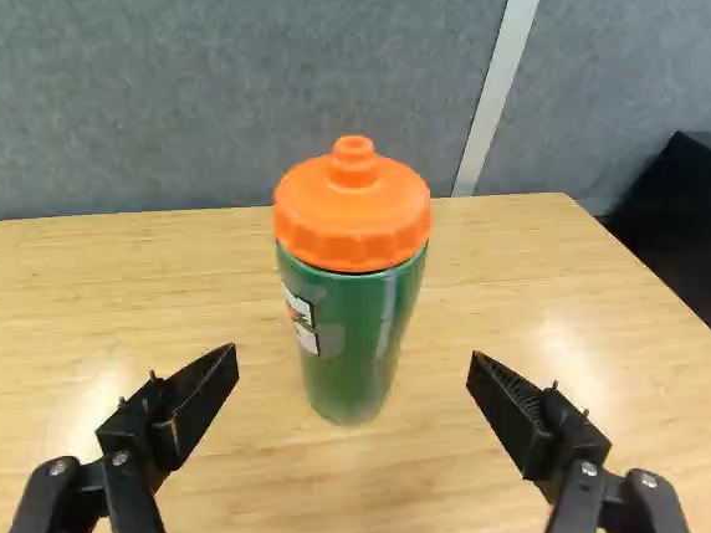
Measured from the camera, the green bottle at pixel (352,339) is 14.0 centimetres away.
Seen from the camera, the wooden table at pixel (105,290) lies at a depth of 33.4 centimetres.
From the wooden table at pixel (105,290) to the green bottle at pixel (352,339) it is 34.8 centimetres.
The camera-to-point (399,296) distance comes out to 12.9 centimetres.
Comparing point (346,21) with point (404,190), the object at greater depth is point (346,21).
